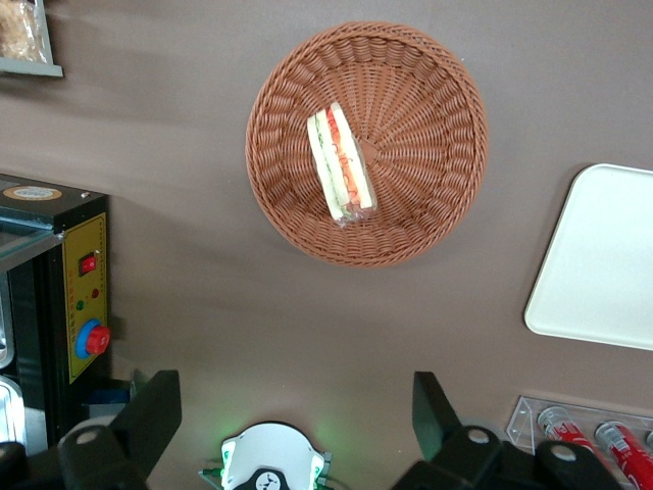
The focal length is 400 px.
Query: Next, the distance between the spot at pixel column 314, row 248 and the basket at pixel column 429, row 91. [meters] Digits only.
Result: 0.245
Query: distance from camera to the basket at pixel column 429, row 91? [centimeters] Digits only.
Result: 49.1
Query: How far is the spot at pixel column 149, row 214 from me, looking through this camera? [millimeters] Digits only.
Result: 576
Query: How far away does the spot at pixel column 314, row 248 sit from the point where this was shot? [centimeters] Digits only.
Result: 52.8
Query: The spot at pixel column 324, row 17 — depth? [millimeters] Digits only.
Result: 479
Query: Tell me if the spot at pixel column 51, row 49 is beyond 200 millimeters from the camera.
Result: Yes.
